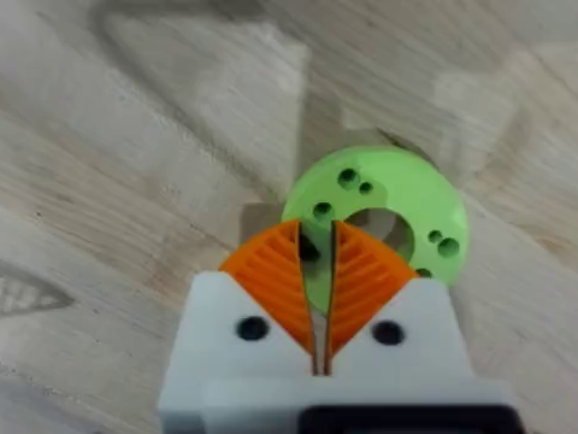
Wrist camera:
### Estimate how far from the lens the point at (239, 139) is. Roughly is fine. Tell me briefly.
21 centimetres, roughly.

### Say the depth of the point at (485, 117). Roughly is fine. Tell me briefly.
Close to 20 centimetres.

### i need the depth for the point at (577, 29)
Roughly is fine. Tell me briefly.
Its depth is about 18 centimetres.

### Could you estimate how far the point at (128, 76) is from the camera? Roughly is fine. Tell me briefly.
Approximately 20 centimetres.

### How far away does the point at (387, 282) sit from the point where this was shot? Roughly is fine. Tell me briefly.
Around 15 centimetres.

